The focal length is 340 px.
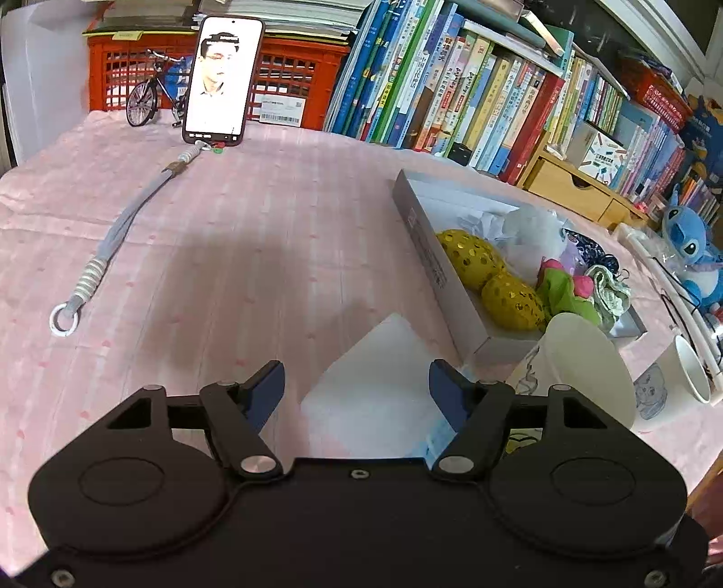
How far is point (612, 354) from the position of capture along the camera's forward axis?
0.157 metres

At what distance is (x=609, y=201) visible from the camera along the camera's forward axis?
22.74 inches

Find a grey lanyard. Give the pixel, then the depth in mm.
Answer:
(113, 230), 208 mm

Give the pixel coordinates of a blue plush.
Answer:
[691, 244]

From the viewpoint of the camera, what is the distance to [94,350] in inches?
6.08

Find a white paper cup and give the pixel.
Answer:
[587,362]

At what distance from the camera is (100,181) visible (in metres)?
0.252

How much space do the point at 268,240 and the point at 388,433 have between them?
0.560ft

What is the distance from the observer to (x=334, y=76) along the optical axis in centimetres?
38.3

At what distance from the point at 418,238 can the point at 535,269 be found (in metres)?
0.117

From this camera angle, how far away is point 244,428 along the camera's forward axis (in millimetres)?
71

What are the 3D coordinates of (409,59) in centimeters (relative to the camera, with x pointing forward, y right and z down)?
(41.0, 7.2, -32.9)

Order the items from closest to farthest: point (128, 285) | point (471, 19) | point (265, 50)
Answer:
point (128, 285) < point (265, 50) < point (471, 19)

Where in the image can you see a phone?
(222,81)

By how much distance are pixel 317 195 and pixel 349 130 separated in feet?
0.660

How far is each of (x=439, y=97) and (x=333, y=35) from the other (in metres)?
0.210

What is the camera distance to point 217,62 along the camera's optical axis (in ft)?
0.996

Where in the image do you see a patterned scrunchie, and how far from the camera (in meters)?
(609, 289), 0.314 meters

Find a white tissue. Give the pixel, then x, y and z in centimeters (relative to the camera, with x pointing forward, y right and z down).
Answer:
(374,398), at (19.7, 0.9, 6.8)

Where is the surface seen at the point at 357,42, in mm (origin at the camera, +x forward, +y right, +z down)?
(370, -3, -327)

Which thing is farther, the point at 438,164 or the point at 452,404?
the point at 438,164

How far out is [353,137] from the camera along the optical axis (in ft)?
1.569

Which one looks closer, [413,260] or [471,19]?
[413,260]
